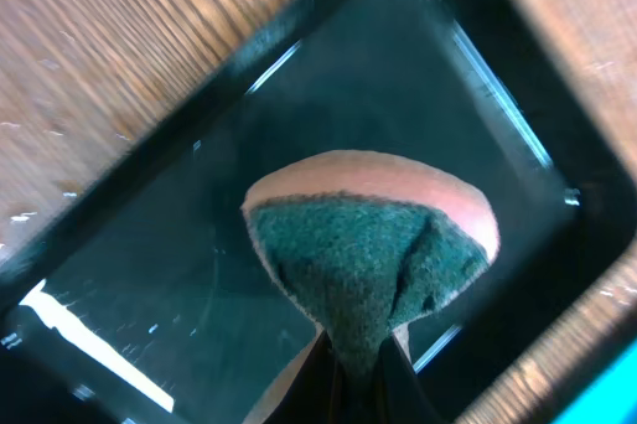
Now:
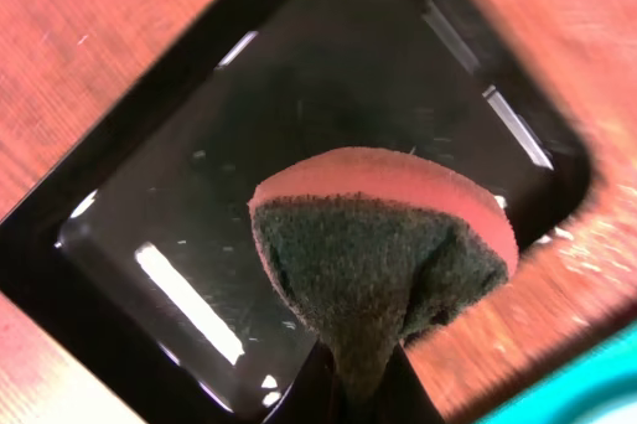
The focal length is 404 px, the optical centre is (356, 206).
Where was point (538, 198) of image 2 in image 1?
[567, 233]
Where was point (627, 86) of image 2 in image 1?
[636, 121]
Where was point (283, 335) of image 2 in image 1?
hidden
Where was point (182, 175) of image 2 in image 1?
[186, 232]
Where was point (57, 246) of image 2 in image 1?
[4, 342]
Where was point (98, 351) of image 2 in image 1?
out of view
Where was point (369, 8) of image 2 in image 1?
[407, 39]
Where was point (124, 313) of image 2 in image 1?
[105, 412]
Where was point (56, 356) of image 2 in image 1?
out of view
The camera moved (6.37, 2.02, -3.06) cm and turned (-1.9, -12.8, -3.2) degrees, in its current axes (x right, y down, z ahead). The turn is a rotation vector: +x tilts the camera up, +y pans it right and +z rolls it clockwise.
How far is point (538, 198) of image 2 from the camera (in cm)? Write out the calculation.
In image 1: (567, 233)
Lens distortion: small
Corrected for the turn = (567, 233) rotated by (1.9, 12.8, 3.2) degrees = (697, 239)
Parallax in x = 697 - 538 = 159 px
Pixels from centre = 697 - 356 = 341 px
Depth = (focal length × move right - pixels from centre × move ahead) / parallax = (404 × 6.37 - 341 × (-3.06)) / 159 = (2573.48 - (-1043.46)) / 159 = 3616.94 / 159 = 22.7 cm
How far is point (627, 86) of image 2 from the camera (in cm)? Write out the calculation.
In image 1: (636, 121)
Lens distortion: small
Corrected for the turn = (636, 121) rotated by (1.9, 12.8, 3.2) degrees = (807, 109)
Parallax in x = 807 - 627 = 180 px
Pixels from centre = 807 - 356 = 451 px
Depth = (focal length × move right - pixels from centre × move ahead) / parallax = (404 × 6.37 - 451 × (-3.06)) / 180 = (2573.48 - (-1380.06)) / 180 = 3953.54 / 180 = 22.0 cm
